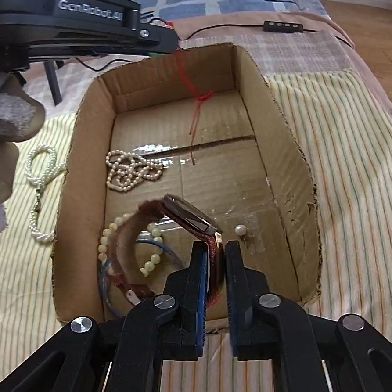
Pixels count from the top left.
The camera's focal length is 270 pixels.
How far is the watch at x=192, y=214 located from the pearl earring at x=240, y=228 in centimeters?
About 9.0 cm, straight-line.
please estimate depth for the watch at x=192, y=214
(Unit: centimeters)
Maybe 12.4 cm.
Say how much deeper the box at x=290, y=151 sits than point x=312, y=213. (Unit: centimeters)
Close to 2.8 cm.
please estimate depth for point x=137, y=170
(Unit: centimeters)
It's about 26.0 cm away.
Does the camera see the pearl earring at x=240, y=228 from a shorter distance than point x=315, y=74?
Yes
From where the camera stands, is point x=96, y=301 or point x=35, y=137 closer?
Point x=96, y=301, it seems.
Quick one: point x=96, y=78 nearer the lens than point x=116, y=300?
No
